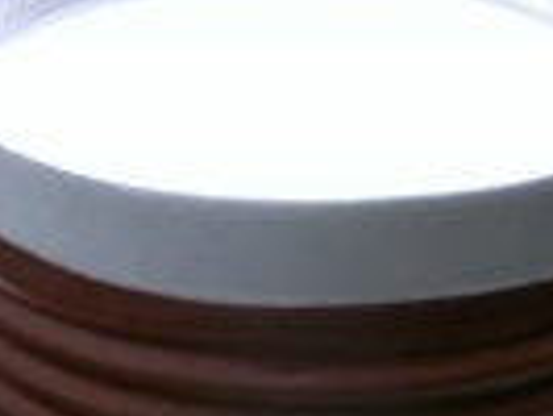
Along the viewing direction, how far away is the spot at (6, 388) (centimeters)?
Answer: 6.6
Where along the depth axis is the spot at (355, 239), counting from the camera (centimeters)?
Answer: 5.8
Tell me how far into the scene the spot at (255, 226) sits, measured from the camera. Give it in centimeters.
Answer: 5.7
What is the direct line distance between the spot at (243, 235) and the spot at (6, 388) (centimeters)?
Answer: 2.3
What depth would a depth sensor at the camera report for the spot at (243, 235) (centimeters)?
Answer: 5.7
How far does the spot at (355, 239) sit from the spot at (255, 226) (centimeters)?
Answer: 0.6
